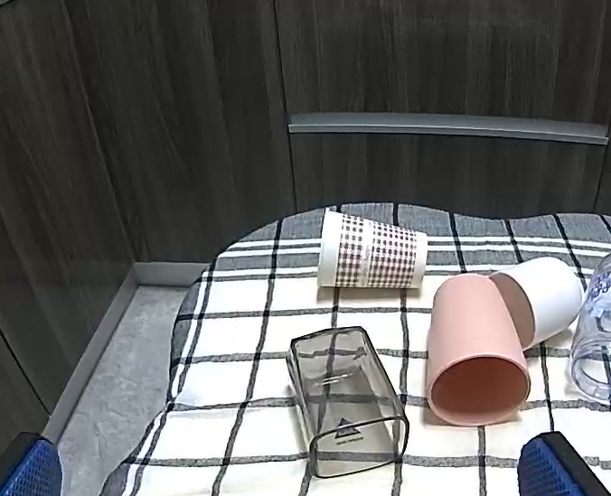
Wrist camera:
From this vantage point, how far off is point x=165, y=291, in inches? 51.1 inches
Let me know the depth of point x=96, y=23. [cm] 91.6 centimetres
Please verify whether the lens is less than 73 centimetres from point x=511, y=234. yes
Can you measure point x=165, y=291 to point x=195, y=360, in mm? 871 millimetres
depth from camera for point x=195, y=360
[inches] 18.1 inches
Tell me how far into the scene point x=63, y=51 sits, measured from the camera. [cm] 91.0 centimetres
